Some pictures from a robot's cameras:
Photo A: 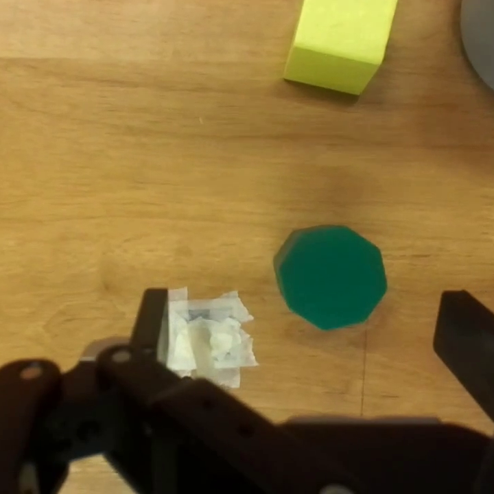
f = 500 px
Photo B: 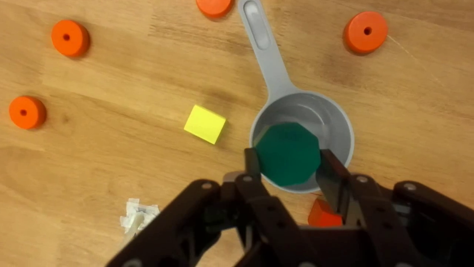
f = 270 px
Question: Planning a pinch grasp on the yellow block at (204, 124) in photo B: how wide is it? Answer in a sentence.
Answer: The breadth of the yellow block at (204, 124) in photo B is about 3.5cm.

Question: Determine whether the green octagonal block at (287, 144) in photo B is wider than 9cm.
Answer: No.

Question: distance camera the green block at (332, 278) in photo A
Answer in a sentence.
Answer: Seen from the camera, the green block at (332, 278) in photo A lies at a depth of 18.0cm.

